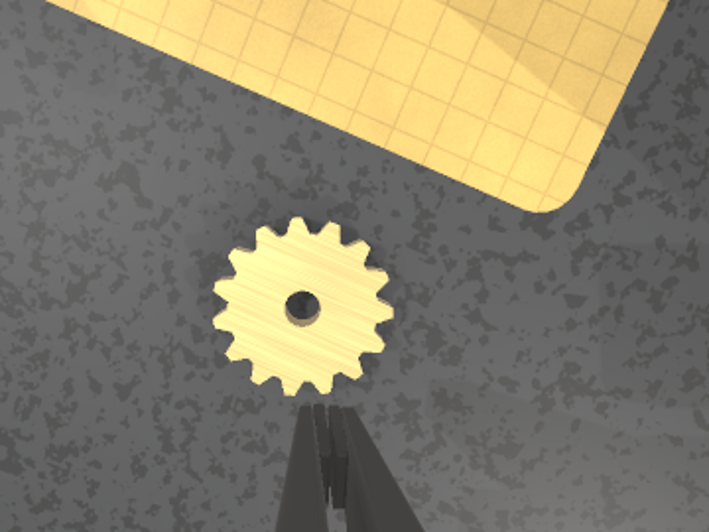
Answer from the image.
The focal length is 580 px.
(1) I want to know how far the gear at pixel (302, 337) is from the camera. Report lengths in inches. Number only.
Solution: 7.0
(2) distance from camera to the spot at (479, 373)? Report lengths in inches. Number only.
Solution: 7.7
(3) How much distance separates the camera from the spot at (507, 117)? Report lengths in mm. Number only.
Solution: 187
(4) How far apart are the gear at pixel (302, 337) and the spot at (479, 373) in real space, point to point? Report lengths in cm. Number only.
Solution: 6.2
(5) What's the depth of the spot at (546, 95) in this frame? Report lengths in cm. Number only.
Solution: 18.7
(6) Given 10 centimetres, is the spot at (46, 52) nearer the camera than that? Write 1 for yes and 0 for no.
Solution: 0
